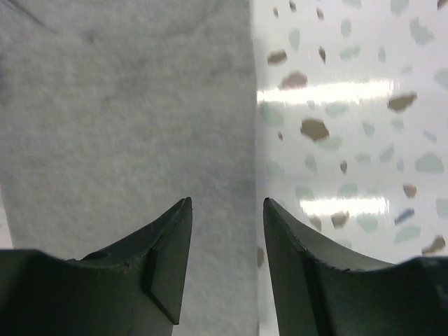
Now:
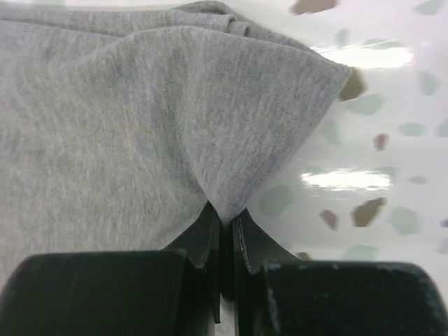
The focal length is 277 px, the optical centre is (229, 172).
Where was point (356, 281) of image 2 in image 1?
on the gripper
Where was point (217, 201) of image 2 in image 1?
moved
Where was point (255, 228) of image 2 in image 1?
on the gripper
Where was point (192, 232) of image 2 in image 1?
on the gripper
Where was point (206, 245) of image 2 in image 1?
on the gripper
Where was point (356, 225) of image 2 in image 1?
[335, 226]
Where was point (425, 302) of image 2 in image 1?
on the gripper
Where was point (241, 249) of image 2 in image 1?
on the gripper
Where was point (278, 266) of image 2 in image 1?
on the gripper
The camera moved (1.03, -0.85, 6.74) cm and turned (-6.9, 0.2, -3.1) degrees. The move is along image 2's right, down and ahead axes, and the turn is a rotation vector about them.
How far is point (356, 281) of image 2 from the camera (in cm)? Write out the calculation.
Match in image 1: it moves with the camera, so can't triangulate
Depth by eye ≈ 3.1 cm
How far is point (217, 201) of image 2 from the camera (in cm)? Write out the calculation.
Match in image 1: it moved, so can't triangulate
Depth by eye ≈ 11.8 cm
